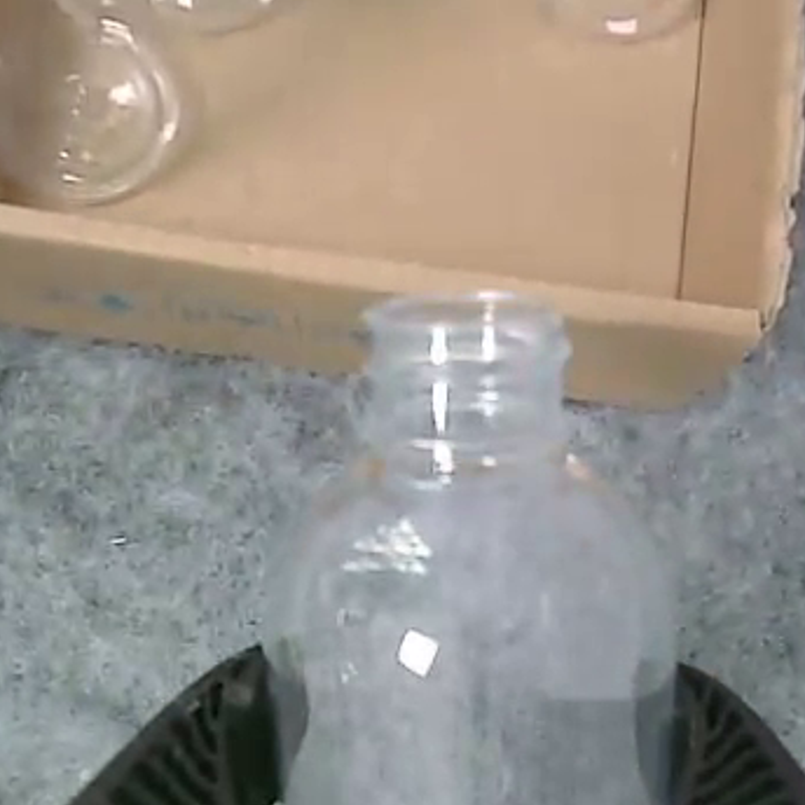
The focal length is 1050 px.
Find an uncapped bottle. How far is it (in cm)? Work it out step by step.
Location: (466, 633)
Edge pixels: (277, 689), (672, 689)
Apparent span = 672 - 277 = 395 px
Actual span: about 4.6 cm
Depth = focal length * actual span / apparent span = 1050 * 4.6 / 395 = 12.2 cm
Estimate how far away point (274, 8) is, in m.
0.23
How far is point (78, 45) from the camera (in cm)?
21.8
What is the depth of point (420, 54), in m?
0.23
